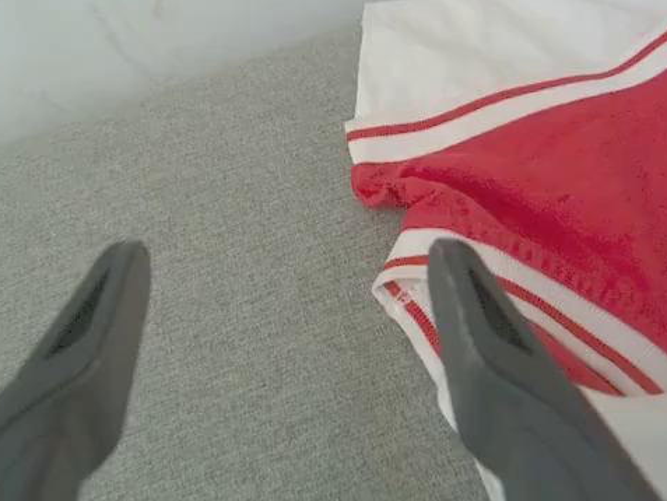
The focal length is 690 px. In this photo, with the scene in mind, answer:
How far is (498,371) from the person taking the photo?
8.2 cm

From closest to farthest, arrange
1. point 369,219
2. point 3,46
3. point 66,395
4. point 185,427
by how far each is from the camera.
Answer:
point 66,395 → point 185,427 → point 369,219 → point 3,46

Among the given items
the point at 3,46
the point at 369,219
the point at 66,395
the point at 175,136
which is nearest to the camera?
the point at 66,395

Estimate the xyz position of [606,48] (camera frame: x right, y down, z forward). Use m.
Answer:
(0.107, -0.079, 0.264)

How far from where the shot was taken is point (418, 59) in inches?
11.15

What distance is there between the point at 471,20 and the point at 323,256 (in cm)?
13.1

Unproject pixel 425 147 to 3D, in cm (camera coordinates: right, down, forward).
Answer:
(3.4, -3.8, 25.4)

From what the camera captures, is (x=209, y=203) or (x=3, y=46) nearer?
(x=209, y=203)

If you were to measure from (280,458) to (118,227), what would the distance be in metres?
0.120

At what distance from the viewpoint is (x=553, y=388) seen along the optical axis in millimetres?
79

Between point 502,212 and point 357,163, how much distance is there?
5.7 centimetres

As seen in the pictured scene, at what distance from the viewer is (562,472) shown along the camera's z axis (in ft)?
0.233

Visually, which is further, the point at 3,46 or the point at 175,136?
the point at 3,46

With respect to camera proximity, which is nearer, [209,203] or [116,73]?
[209,203]

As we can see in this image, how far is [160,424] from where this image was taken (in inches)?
8.22

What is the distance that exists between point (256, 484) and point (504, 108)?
6.20 inches

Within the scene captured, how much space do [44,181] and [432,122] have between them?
17.2 centimetres

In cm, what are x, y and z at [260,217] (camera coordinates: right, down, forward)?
(-2.7, -1.2, 25.5)

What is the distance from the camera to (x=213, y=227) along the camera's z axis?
25.8 cm

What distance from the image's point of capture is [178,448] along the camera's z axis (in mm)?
203

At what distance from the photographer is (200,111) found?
1.012 feet

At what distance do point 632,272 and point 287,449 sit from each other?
0.113 meters

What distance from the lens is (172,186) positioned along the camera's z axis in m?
0.277
